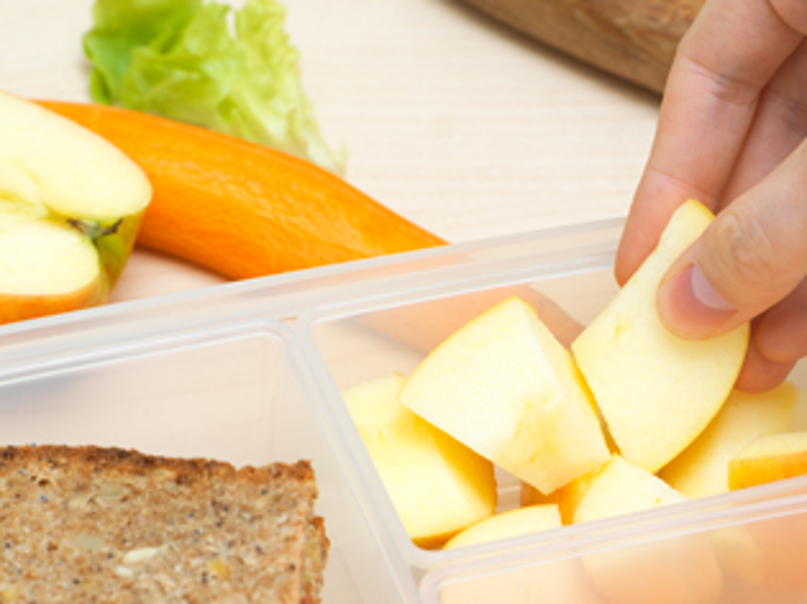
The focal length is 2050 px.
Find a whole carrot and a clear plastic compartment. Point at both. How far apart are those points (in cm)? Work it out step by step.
Whole carrot: at (244, 200), depth: about 49.7 cm
Clear plastic compartment: at (567, 313), depth: about 47.5 cm
Offset in the image plane: about 8.4 cm
Depth offset = 49.7 - 47.5 = 2.2 cm
Distance = sqrt(offset in the image plane^2 + depth offset^2) = sqrt(8.4^2 + 2.2^2) = 8.7 cm
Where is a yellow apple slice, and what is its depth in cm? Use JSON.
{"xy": [657, 359], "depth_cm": 43.7}
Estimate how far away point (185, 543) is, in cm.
40.8
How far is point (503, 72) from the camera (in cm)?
57.7
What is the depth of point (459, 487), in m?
0.437
